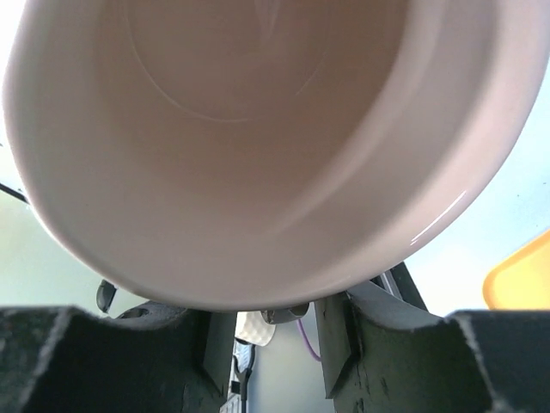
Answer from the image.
> Need to know how much deeper the point at (507, 177) is than the point at (321, 327). I need it in meters. Leave out the unit.
0.34
> Need to know how much deeper the point at (419, 268) is than the point at (269, 285). I need it in meters. Leave out the unit.
0.44
> Need to know how much deeper the point at (253, 382) is than the point at (479, 221). I need it in meters. Leave out the unit.
0.33
> So how far away from us is the point at (186, 372) in this picture, in meters? Leave out the unit.
0.06
